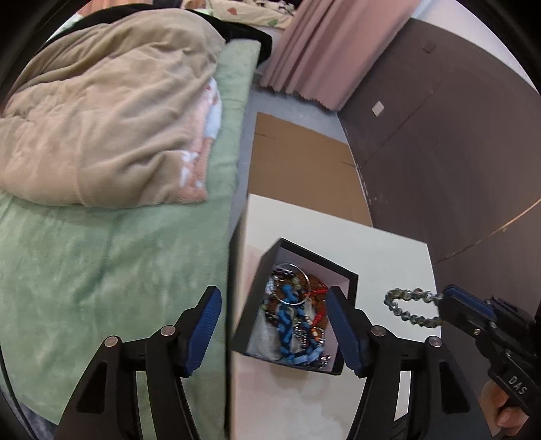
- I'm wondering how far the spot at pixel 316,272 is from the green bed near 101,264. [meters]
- 0.248 m
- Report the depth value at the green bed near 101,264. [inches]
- 6.8 in
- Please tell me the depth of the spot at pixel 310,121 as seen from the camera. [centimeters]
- 127.9 cm
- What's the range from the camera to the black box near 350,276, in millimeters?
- 219 mm
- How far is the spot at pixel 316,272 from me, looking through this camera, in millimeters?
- 231 mm
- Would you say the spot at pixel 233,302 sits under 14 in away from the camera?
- yes
